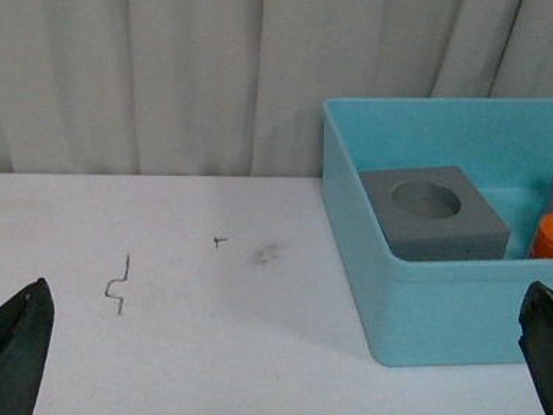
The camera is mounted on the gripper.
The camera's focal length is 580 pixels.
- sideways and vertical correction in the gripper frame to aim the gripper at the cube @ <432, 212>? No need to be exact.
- To center the cube @ <432, 212> on the tool axis, the gripper moves 6 in to the right and 7 in down.
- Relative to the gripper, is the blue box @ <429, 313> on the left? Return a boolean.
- False
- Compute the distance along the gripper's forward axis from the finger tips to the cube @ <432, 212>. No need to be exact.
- 11 in ahead.
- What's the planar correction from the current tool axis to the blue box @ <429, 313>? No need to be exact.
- Move the gripper 5 in to the right and 8 in down.
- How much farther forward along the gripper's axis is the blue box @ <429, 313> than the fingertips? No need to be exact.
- Around 8 in forward.
